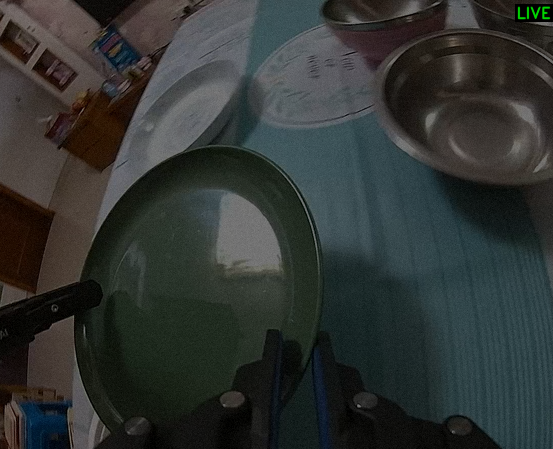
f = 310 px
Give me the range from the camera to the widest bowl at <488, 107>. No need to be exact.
The image puts the widest bowl at <488, 107> at a depth of 19 centimeters.
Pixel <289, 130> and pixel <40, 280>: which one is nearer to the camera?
When pixel <289, 130> and pixel <40, 280> are compared by distance to the camera, the closer is pixel <289, 130>.
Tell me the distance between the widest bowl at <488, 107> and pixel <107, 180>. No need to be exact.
A straight line from the widest bowl at <488, 107> to pixel <107, 180> would be 255 centimeters long.
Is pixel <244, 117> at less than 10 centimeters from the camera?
No.
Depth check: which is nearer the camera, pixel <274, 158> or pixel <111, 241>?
Between pixel <274, 158> and pixel <111, 241>, the one that comes first in depth is pixel <111, 241>.
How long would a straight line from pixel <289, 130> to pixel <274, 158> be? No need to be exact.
Taking depth into account, pixel <289, 130> and pixel <274, 158> are 3 centimeters apart.
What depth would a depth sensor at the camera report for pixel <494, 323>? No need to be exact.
Pixel <494, 323> appears at a camera distance of 14 centimeters.
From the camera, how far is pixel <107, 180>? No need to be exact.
Pixel <107, 180> sits 222 centimeters from the camera.
